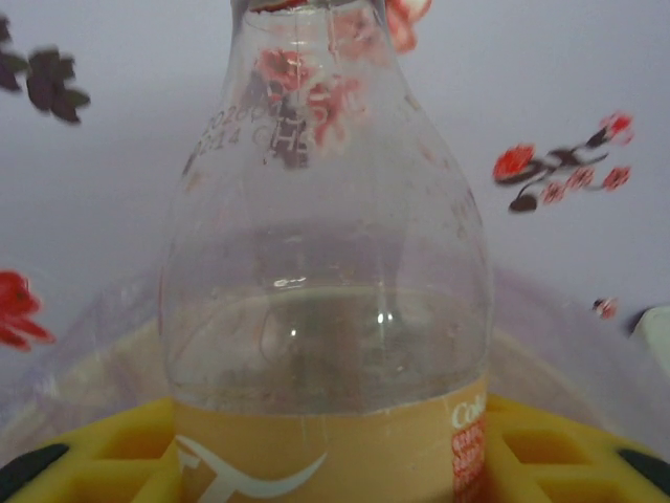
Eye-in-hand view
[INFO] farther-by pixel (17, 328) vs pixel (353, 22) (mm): 109
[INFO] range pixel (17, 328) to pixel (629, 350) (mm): 605
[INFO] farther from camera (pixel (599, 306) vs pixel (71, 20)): pixel (599, 306)
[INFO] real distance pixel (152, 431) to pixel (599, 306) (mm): 482
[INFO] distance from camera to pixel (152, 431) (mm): 70
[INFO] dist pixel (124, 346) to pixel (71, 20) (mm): 173
